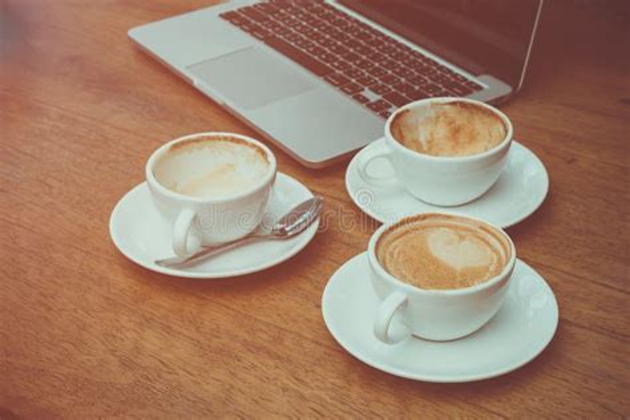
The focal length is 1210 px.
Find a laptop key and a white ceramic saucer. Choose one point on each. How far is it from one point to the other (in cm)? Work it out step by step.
Laptop key: pixel (298, 56), depth ≈ 108.0 cm
White ceramic saucer: pixel (444, 356), depth ≈ 75.1 cm
Offset across the image ≈ 24.8 cm
Depth offset = 108.0 - 75.1 = 32.9 cm
Total distance = sqrt(offset across the image^2 + depth offset^2) = sqrt(24.8^2 + 32.9^2) = 41.2 cm
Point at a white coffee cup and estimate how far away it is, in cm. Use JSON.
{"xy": [439, 169], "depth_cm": 85.5}
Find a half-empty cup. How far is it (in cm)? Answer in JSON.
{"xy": [210, 188], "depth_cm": 86.5}
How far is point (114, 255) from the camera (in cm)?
85.3
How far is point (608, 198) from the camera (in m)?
0.910
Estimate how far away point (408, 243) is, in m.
0.789
